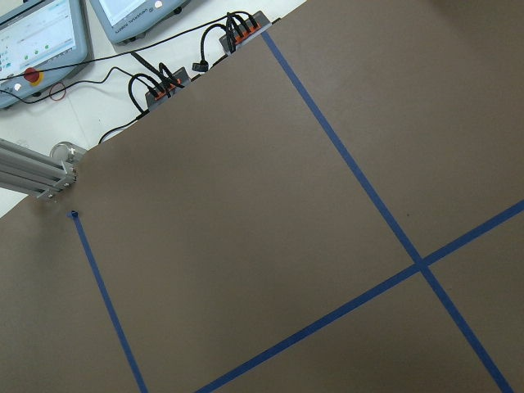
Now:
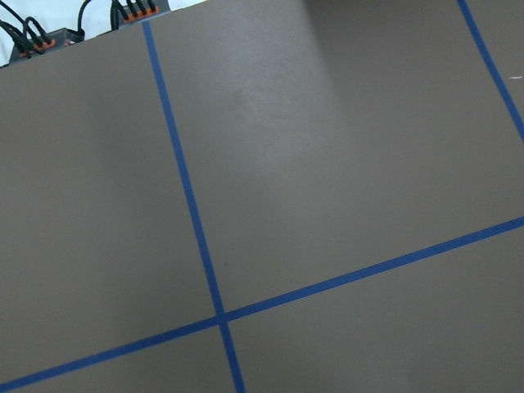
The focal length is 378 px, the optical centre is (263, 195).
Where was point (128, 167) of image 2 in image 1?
[288, 156]
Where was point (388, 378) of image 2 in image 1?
out of view
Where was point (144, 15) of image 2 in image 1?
[249, 33]
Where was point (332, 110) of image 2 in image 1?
[463, 51]
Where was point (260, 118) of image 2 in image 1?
[396, 79]
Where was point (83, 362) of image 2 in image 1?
[302, 334]
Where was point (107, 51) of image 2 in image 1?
[239, 67]
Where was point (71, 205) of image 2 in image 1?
[249, 202]
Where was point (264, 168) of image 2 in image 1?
[415, 121]
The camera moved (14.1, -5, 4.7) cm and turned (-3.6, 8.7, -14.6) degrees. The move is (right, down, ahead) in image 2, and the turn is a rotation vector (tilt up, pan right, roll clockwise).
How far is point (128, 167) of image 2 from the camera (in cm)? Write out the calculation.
Same point in image 1: (288, 156)
Lens distortion: small
Corrected for the turn = (288, 156) rotated by (3.6, -8.7, 14.6) degrees = (243, 132)
Parallax in x = 243 - 128 = 115 px
Pixels from centre = 243 - 263 = -20 px
Depth = (focal length * move right - pixels from centre * move ahead) / parallax = (378 * 14.1 - (-20) * 4.7) / 115 = (5329.8 - (-94)) / 115 = 5423.8 / 115 = 47.2 cm
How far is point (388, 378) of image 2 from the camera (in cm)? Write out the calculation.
Same point in image 1: out of view, so can't triangulate
Depth: about 40.7 cm
